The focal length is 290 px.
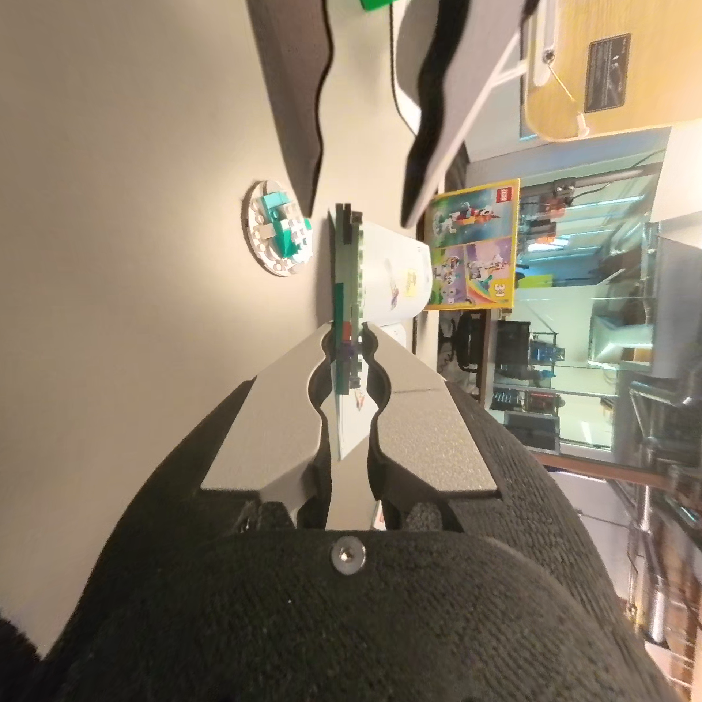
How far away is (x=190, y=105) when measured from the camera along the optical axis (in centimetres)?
15.4

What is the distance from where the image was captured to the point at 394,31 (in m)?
0.355

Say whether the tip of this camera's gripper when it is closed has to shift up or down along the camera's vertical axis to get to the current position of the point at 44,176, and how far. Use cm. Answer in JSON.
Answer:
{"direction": "up", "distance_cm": 5.1}

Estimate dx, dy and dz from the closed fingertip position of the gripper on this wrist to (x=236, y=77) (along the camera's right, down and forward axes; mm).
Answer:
(-68, -150, 22)

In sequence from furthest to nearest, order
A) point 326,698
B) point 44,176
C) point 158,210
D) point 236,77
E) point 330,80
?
1. point 330,80
2. point 236,77
3. point 158,210
4. point 44,176
5. point 326,698

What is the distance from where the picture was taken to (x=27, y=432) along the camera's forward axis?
0.354ft

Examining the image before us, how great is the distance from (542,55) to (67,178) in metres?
0.467

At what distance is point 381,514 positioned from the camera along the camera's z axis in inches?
15.61

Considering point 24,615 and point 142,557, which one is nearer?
point 142,557

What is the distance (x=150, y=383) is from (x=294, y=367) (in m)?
0.088

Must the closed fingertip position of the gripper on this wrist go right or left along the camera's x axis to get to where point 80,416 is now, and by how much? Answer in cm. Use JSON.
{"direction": "left", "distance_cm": 11.1}

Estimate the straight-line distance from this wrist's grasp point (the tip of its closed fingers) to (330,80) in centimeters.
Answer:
24.5

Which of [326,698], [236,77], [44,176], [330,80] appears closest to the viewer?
[326,698]

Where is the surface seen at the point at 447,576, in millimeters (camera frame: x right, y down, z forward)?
(16, 36, 47)

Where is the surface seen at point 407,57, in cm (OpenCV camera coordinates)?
(2.4, -12.6, 12.6)

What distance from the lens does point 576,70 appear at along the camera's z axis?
34.0cm

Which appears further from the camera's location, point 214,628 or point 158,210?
point 158,210

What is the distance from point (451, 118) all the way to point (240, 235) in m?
0.134

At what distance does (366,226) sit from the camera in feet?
0.910

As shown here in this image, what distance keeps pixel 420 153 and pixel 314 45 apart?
4.6 centimetres

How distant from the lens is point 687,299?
3599 millimetres

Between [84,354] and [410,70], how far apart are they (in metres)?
0.181

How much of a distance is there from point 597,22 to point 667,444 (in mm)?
5538

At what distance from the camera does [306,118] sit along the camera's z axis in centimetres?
9.4

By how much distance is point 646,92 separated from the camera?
33.1 centimetres

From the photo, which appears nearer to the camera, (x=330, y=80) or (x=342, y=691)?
(x=342, y=691)

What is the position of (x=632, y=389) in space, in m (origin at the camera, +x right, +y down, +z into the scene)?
(4.248, 0.582, 4.441)
